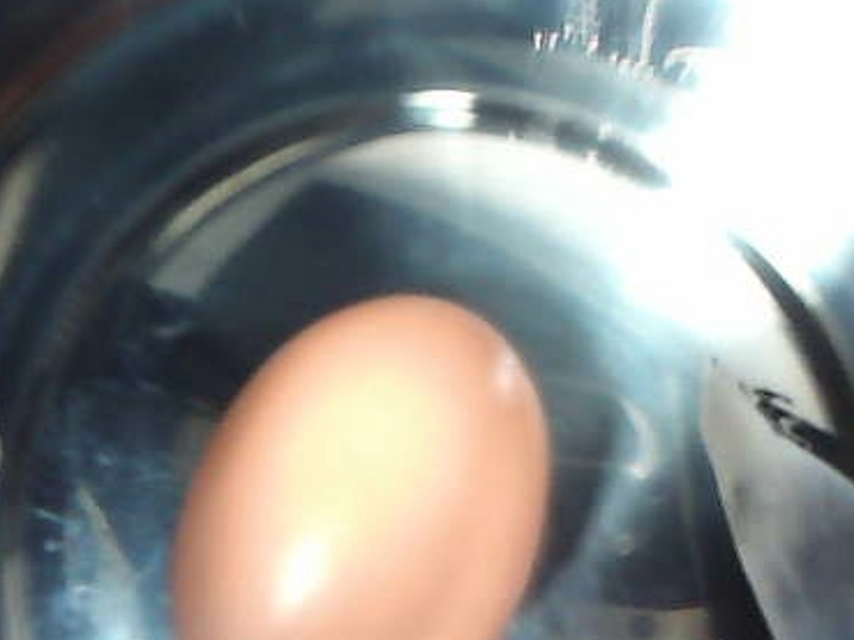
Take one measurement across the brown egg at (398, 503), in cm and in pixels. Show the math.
Actual size ≈ 4.9 cm
Edges: (173, 587), (549, 448)
Apparent size = √((549 - 173)² + (587 - 448)²) = 401 px
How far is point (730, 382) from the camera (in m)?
0.13
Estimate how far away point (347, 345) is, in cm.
12.6
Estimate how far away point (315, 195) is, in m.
0.19
